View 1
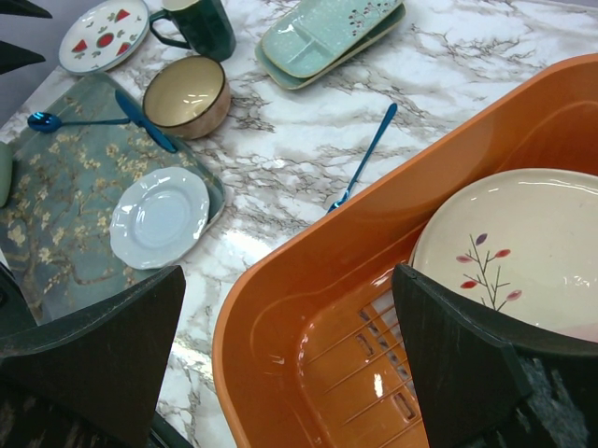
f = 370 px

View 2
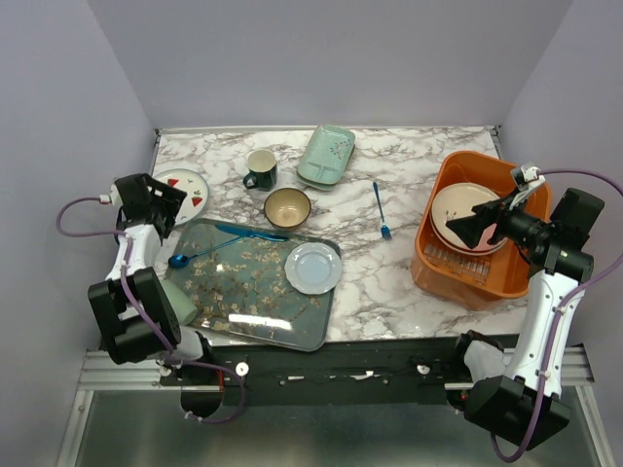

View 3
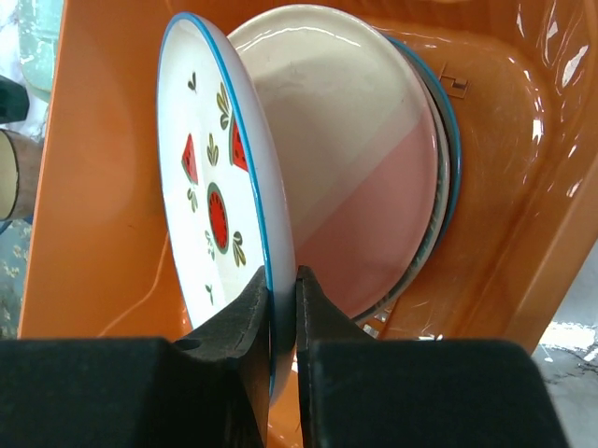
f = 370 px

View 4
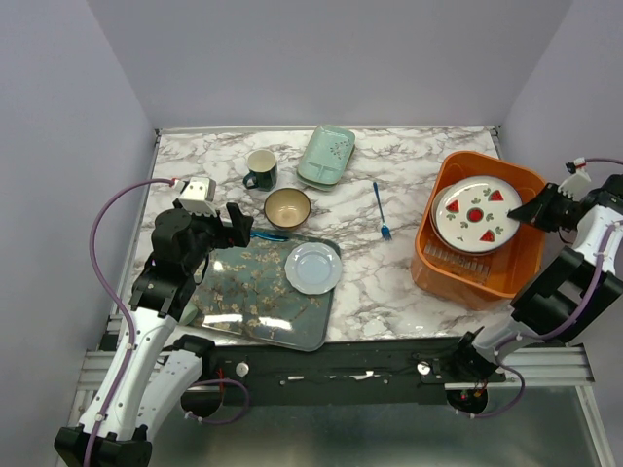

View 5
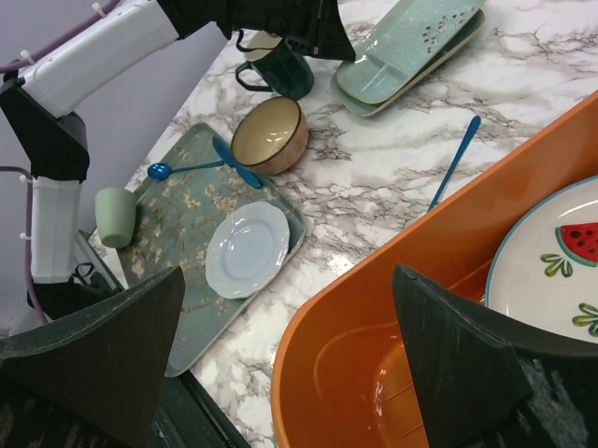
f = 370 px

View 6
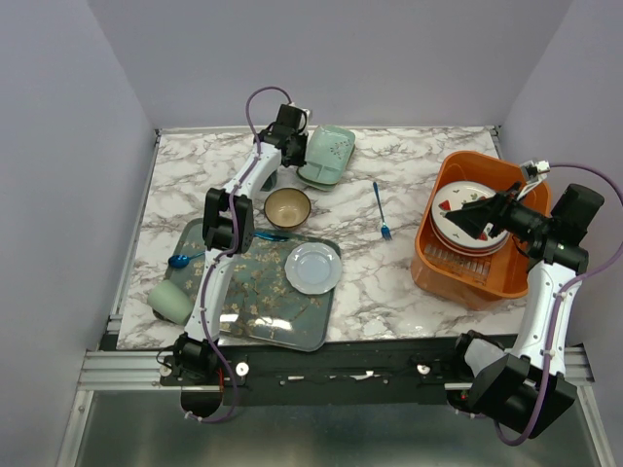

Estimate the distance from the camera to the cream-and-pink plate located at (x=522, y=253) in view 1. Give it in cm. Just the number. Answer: 30.5
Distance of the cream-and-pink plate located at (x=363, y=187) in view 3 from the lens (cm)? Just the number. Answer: 21.0
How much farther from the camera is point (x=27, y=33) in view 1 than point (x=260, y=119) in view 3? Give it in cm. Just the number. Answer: 59.6
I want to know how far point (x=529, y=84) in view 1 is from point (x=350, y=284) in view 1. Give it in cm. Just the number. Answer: 22.6
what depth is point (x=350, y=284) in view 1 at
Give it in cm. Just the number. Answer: 37.0
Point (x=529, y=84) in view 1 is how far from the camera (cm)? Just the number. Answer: 26.4
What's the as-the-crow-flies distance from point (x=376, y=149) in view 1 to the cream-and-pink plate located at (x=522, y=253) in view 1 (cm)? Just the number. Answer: 22.5
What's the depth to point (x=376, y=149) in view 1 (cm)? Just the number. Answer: 47.2
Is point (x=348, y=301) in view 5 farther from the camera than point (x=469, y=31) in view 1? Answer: No.
